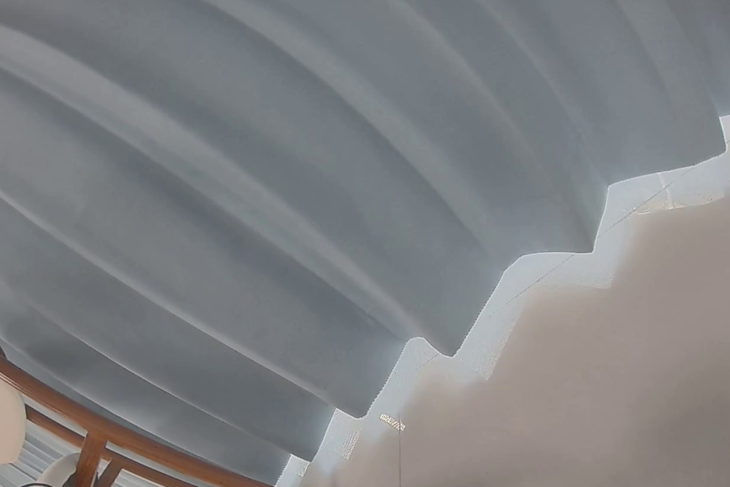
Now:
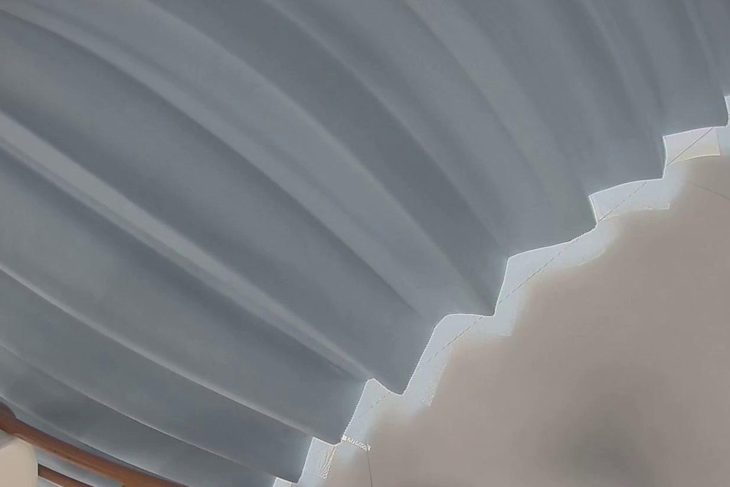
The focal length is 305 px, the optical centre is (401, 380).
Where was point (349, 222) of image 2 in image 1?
[393, 106]
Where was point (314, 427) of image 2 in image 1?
[332, 391]
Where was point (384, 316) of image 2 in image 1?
[437, 243]
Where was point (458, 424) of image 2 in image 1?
[535, 404]
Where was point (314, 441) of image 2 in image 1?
[335, 412]
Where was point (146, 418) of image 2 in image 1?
[132, 365]
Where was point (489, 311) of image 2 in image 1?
[586, 247]
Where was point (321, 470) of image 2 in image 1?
[343, 449]
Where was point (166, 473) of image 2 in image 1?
[164, 433]
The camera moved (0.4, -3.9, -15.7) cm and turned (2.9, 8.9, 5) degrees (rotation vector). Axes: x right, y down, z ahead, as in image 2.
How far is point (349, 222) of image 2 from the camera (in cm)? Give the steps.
Match in image 1: (393, 106)
Lens distortion: too large to triangulate
Estimated depth ≈ 42.3 cm
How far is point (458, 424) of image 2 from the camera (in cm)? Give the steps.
Match in image 1: (535, 404)
Lens distortion: too large to triangulate
Estimated depth ≈ 48.1 cm
